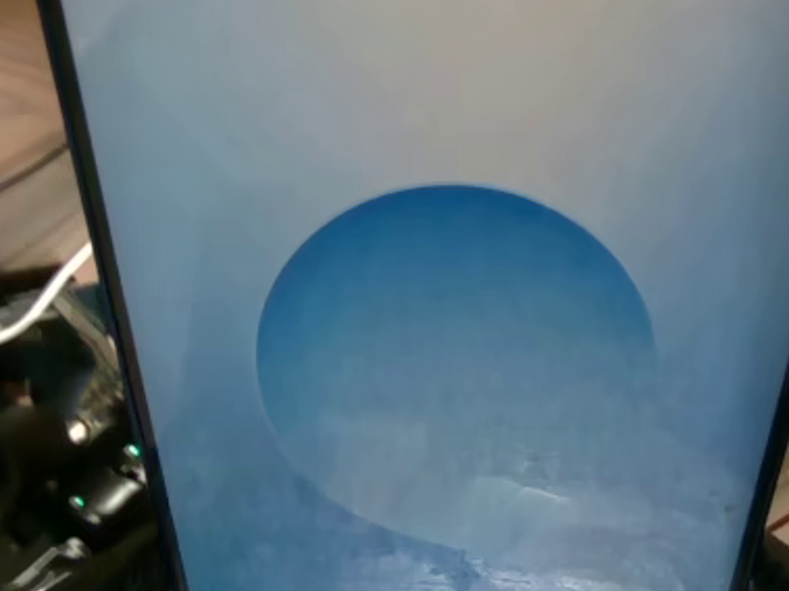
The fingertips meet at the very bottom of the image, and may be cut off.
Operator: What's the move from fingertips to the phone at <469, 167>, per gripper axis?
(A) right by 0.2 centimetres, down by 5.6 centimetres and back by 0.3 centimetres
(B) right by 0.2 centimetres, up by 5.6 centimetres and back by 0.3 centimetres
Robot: (B)
